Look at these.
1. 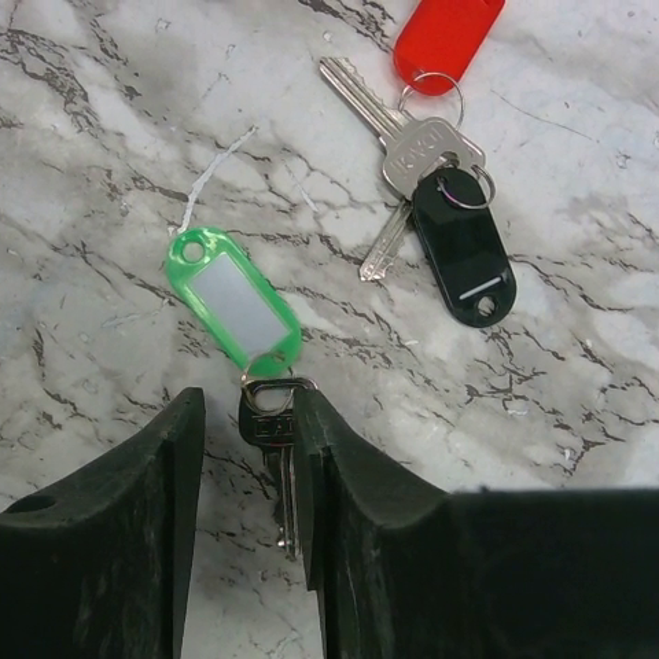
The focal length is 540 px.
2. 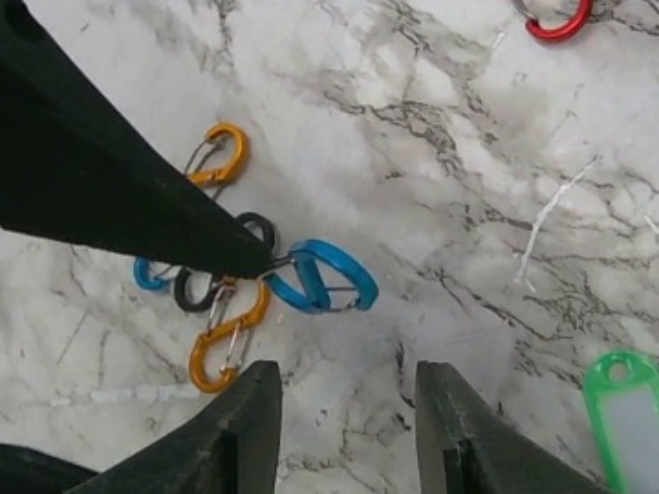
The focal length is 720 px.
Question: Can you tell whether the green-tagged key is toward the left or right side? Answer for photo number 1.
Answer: left

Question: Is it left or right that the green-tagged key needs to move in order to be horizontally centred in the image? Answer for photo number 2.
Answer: left

